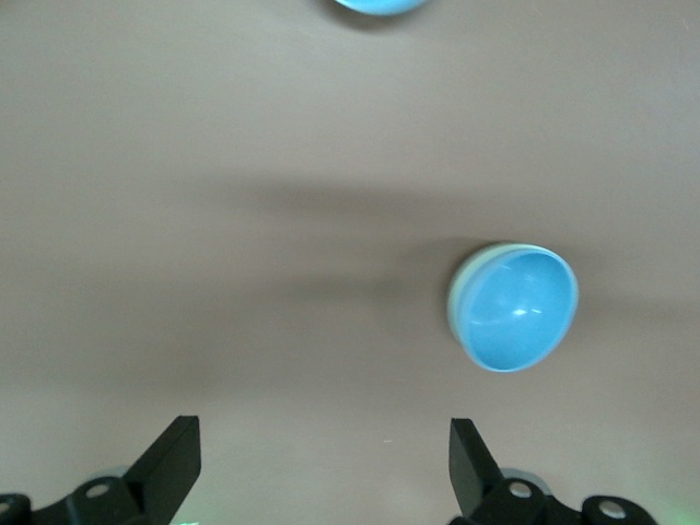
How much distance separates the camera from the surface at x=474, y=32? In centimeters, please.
40.3
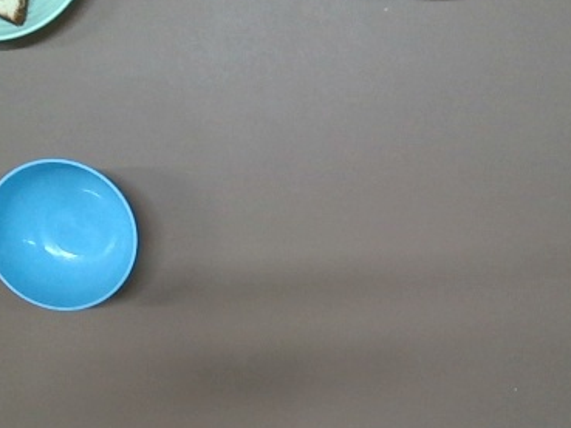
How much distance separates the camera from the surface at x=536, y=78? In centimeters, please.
57.7
